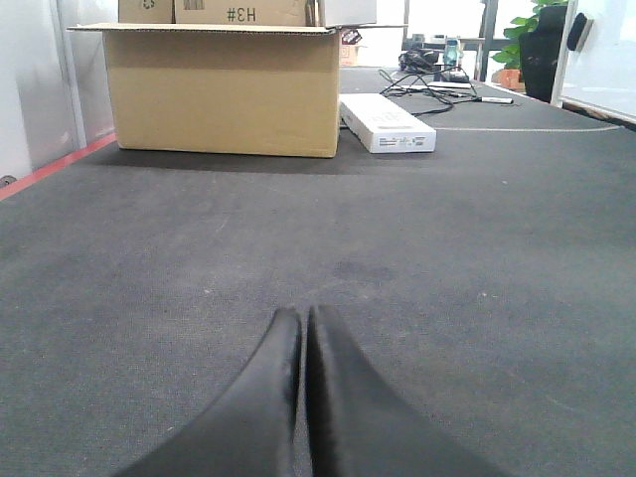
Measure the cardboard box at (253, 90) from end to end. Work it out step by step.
Actual size ≈ 44.9 cm
Edges: (109, 88), (338, 92)
Size in the image = sqrt((338 - 109)^2 + (92 - 88)^2) = 229 px
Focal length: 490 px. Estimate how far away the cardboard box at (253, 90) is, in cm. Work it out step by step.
Distance = focal length * actual size / size in the image = 490 * 44.9 / 229 = 96.1 cm
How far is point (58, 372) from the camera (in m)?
0.379
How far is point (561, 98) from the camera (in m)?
1.671
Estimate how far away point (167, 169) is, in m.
0.907
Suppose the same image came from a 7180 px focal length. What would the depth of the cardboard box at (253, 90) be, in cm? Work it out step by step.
Distance = focal length * actual size / size in the image = 7180 * 44.9 / 229 = 1407.8 cm
